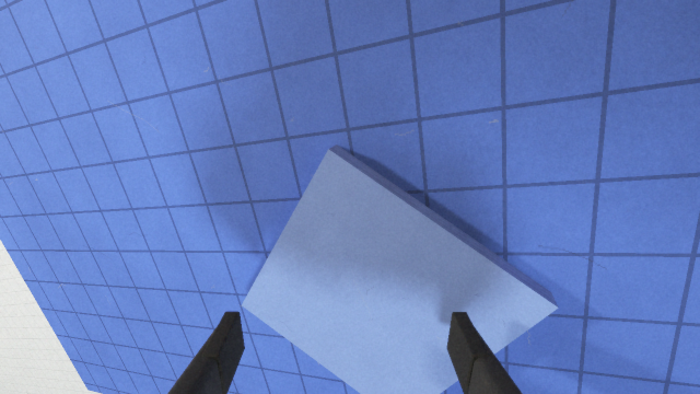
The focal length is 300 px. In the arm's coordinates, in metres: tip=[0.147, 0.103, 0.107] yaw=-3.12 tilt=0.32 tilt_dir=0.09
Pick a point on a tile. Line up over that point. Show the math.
Tile: pixel (385, 284)
Spot straight below the gripper: (362, 292)
Offset right in the image ≈ 0.010 m
Offset up in the image ≈ 0.008 m
Image right, in the arm's axes = (cos(yaw), sin(yaw)) = (cos(-3.12), sin(-3.12)) = (-1.000, -0.022)
Image up, in the arm's axes = (-sin(yaw), cos(yaw)) = (0.022, -1.000)
Move = offset right · image right + offset up · image up = 0.010 · (-1.000, -0.022) + 0.008 · (0.022, -1.000) = (-0.010, -0.008) m
New position = tip + move = (0.147, 0.103) + (-0.010, -0.008) = (0.137, 0.095) m
Distance to move = √((-0.010)² + (-0.008)²) = 0.013 m
Lined up to begin with (within 0.02 m)? 0.013 < 0.02, so yes
